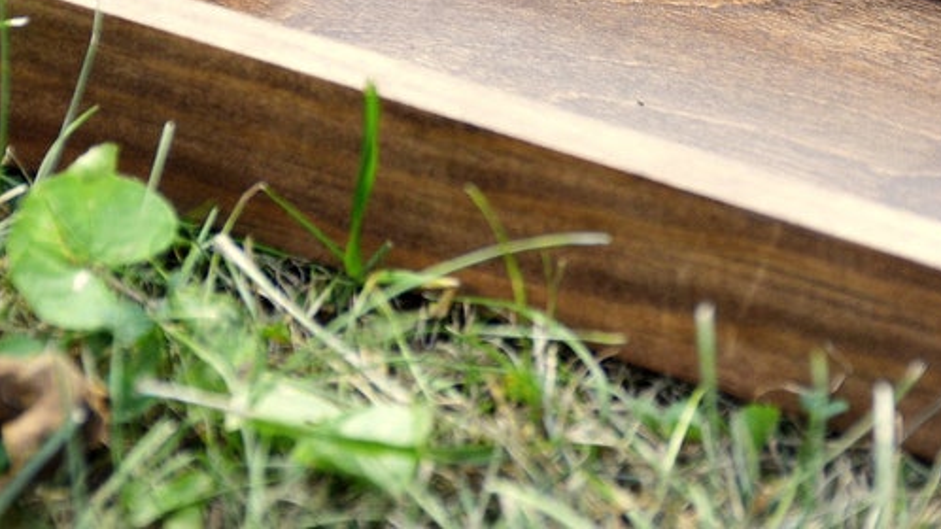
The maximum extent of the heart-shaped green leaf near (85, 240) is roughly 4.5 cm.
